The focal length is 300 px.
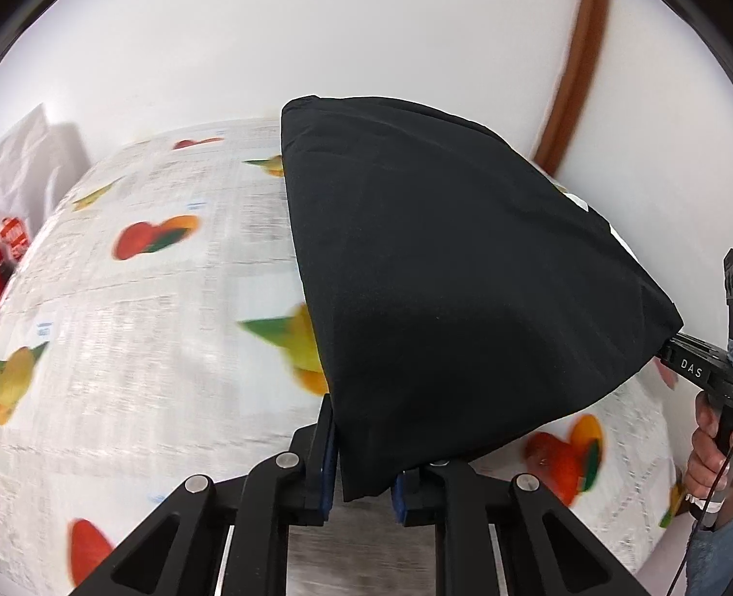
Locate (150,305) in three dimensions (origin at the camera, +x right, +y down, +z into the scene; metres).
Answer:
(-0.131, 0.001, 0.147)

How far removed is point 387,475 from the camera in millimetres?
80

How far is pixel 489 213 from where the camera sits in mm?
165

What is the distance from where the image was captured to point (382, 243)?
13.2cm

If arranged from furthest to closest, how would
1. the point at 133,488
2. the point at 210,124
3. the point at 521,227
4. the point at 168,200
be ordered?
the point at 210,124
the point at 168,200
the point at 521,227
the point at 133,488

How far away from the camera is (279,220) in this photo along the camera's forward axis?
0.721 ft

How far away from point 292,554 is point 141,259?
20.8cm

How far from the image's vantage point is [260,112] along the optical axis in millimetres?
401

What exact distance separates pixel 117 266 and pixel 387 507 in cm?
23.2

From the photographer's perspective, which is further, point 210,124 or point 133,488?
point 210,124

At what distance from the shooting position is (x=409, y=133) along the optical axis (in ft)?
0.724

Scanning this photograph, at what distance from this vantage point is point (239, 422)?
11.4 centimetres

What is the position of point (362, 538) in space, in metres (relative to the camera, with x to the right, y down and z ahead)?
(-0.001, 0.094, 0.089)

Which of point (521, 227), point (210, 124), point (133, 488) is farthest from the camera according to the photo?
point (210, 124)

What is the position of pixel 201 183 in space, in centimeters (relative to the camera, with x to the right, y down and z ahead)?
(-16.3, -11.9, 25.1)

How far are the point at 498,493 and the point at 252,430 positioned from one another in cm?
10.0

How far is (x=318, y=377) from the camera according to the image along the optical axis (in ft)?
0.451

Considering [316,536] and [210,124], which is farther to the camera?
[210,124]

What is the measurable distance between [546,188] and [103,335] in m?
0.332

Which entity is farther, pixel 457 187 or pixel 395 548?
pixel 457 187

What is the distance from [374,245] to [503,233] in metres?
0.080

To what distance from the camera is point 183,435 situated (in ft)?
0.337

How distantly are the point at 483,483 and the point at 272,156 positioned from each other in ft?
1.163
